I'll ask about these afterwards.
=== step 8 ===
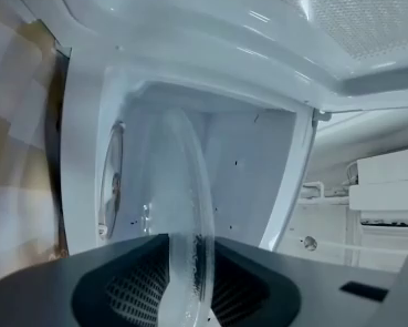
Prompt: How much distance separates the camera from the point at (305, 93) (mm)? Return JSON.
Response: {"estimate_mm": 118}

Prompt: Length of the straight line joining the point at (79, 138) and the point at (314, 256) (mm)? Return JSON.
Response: {"estimate_mm": 3510}

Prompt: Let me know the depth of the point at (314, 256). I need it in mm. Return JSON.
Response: {"estimate_mm": 2453}

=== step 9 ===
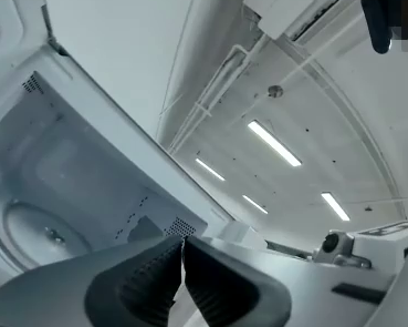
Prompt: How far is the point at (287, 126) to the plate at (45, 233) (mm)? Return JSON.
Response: {"estimate_mm": 3878}

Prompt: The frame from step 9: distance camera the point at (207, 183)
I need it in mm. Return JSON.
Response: {"estimate_mm": 6133}

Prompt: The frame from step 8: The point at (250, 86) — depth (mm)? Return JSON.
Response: {"estimate_mm": 122}

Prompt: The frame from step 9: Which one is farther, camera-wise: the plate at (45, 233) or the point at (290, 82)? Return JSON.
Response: {"estimate": "point at (290, 82)"}

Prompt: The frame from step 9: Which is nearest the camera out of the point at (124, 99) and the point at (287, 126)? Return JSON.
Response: {"estimate": "point at (124, 99)"}

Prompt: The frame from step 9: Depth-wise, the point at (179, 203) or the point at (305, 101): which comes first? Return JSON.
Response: {"estimate": "point at (179, 203)"}

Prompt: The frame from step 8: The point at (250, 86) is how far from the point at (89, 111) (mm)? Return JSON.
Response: {"estimate_mm": 121}

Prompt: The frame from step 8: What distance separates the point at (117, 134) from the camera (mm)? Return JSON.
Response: {"estimate_mm": 232}

